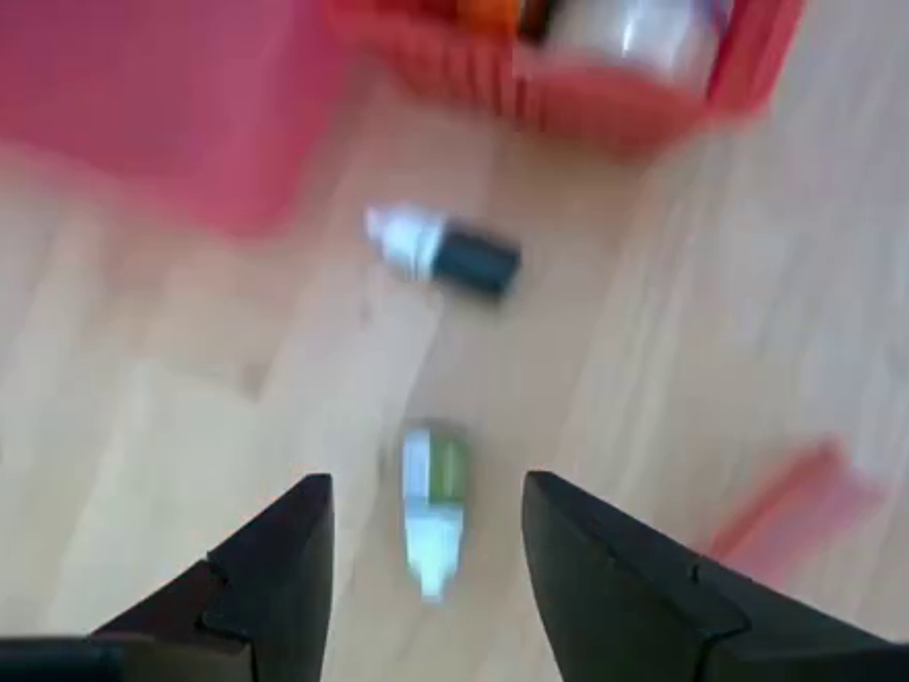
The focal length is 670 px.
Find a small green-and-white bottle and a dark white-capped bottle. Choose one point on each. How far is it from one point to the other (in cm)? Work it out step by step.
Small green-and-white bottle: at (432, 459), depth ~ 19.4 cm
Dark white-capped bottle: at (449, 255), depth ~ 20.3 cm
Difference in the image plane ~ 6.1 cm
Depth difference = 20.3 - 19.4 = 0.9 cm
Total distance = sqrt(difference in the image plane**2 + depth difference**2) = sqrt(6.1**2 + 0.9**2) = 6.2 cm
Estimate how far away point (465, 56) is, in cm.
17.0
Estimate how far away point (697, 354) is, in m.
0.20
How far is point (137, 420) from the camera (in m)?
0.23
